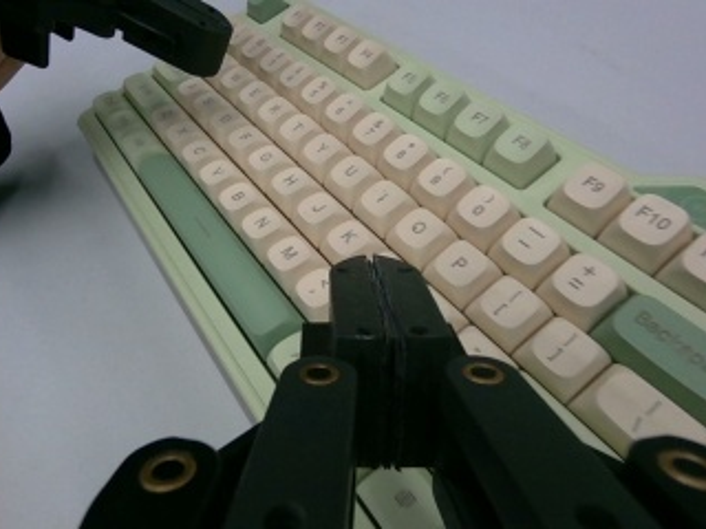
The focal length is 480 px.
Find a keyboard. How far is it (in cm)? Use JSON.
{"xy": [292, 164], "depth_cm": 19.1}
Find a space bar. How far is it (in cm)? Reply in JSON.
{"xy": [265, 314], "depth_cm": 15.5}
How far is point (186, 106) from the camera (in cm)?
23.5
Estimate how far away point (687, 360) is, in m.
0.114
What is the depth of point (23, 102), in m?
0.329
